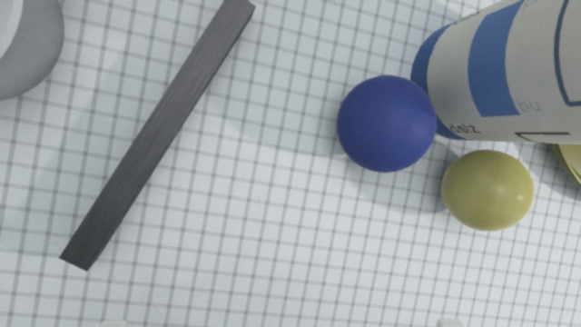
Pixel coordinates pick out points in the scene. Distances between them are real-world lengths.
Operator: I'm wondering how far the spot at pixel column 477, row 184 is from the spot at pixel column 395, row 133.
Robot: 0.052 metres
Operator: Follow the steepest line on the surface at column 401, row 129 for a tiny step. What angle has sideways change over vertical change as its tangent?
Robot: 80 deg
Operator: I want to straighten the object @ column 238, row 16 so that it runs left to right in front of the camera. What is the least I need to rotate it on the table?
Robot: 57 deg
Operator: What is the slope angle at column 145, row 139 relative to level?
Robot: 0 deg
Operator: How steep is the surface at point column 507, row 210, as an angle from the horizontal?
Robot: 22 deg
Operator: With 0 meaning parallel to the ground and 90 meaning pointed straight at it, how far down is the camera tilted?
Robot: 76 deg
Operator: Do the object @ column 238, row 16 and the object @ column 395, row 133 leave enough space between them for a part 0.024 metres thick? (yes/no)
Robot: yes
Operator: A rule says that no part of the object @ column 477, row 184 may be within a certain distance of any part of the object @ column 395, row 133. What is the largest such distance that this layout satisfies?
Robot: 0.022 metres
